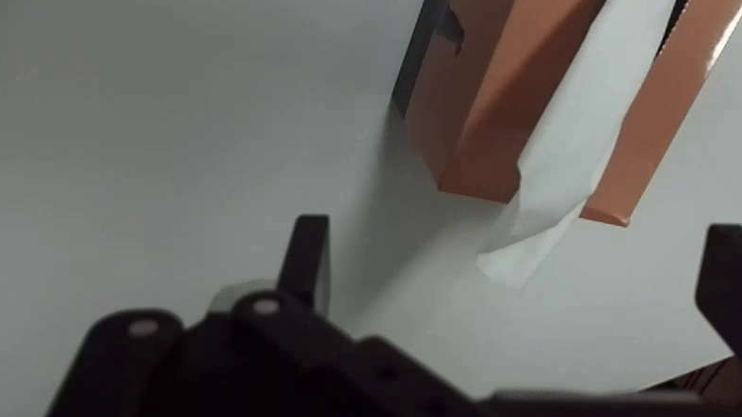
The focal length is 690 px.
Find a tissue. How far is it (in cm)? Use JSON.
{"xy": [603, 88], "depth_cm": 26.8}
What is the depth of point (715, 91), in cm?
50.1
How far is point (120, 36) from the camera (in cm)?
39.9
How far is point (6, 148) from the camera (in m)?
0.417
